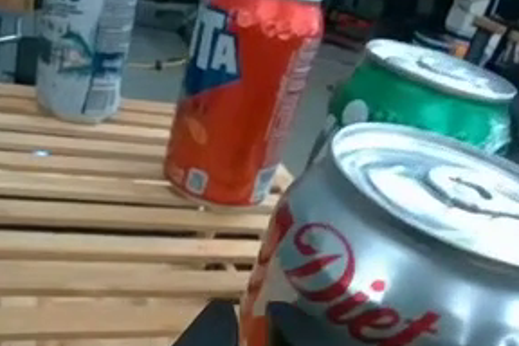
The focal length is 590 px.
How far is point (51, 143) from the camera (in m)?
0.36
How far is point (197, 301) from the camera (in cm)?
27.0
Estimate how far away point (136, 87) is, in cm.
332.8
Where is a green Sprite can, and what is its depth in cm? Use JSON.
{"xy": [417, 89], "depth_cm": 19.2}
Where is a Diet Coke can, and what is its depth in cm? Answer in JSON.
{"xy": [440, 256], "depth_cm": 9.4}
